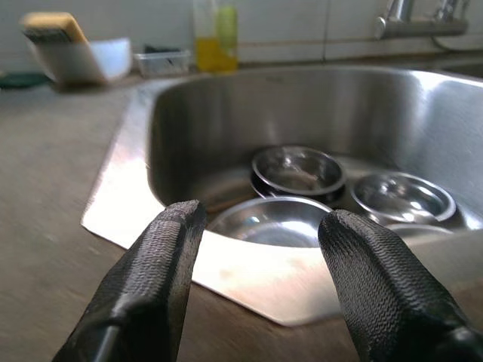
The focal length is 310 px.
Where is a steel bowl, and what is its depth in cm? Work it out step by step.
Location: (391, 196)
Endpoints: (355, 199), (451, 196)
Size in the image = √((451 - 355)² + (199 - 196)²) = 96 px
Physical size ≈ 14.2 cm
Depth = focal length × physical size / size in the image = 310 × 14.2 / 96 = 45.9 cm
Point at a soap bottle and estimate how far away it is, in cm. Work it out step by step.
Location: (215, 16)
Endpoints: (195, 36), (237, 36)
Size in the image = 237 - 195 = 42 px
Physical size ≈ 6.8 cm
Depth = focal length × physical size / size in the image = 310 × 6.8 / 42 = 50.2 cm
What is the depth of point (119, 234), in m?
0.14
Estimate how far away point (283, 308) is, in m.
0.10
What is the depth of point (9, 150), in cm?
23.5
